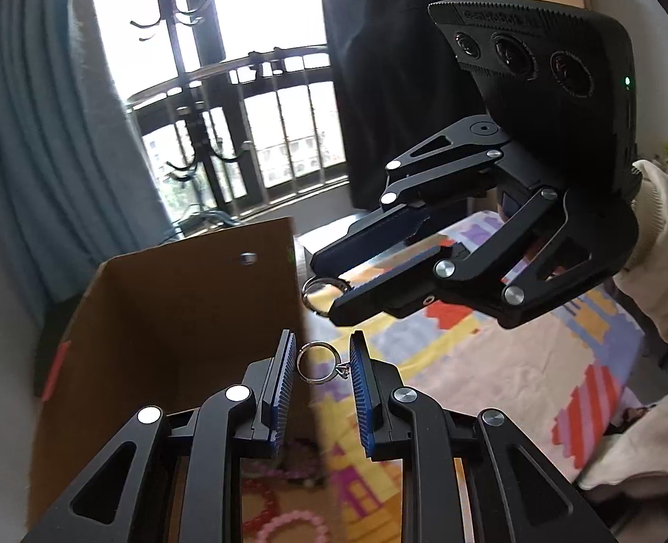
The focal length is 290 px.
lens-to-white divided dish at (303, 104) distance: not in view
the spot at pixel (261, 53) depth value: 77.5 centimeters
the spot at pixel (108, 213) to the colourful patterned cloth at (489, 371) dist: 93.7 centimeters
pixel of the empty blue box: empty blue box not visible
